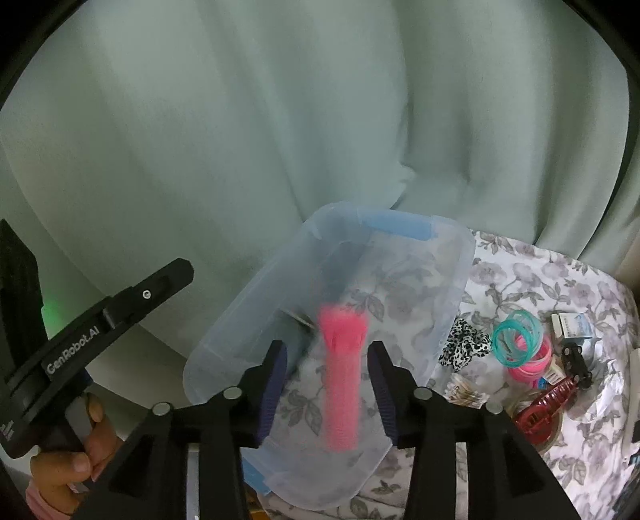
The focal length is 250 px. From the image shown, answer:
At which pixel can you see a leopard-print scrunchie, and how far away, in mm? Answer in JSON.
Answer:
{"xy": [466, 344], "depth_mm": 262}

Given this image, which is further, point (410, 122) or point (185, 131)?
point (410, 122)

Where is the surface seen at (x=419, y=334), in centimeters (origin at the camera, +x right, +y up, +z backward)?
(14.0, -7.8, -33.8)

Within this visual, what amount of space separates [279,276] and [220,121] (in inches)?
7.95

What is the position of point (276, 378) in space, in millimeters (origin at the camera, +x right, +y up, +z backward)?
(-20, -41, -97)

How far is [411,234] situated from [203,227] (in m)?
0.254

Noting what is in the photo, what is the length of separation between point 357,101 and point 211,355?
1.266 ft

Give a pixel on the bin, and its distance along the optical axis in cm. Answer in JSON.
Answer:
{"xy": [460, 276], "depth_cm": 19.8}

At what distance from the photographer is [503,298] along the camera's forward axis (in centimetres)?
32.1

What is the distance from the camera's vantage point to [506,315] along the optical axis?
302mm

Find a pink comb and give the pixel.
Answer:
[340, 376]

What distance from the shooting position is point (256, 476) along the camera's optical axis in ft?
0.452

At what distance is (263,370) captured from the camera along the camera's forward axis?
9.4 cm

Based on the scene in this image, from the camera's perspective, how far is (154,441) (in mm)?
50

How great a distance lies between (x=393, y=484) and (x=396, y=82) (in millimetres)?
557

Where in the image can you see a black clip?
[576,360]

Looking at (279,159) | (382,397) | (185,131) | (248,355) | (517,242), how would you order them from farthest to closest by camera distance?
(517,242)
(279,159)
(248,355)
(185,131)
(382,397)

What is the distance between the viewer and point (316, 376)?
0.346 m

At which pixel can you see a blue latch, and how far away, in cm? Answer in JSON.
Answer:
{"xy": [400, 228], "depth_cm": 28.5}

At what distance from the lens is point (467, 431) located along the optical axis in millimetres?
61

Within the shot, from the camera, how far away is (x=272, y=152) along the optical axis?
29.8 cm

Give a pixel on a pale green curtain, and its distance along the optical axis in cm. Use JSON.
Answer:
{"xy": [279, 120], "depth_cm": 31.0}
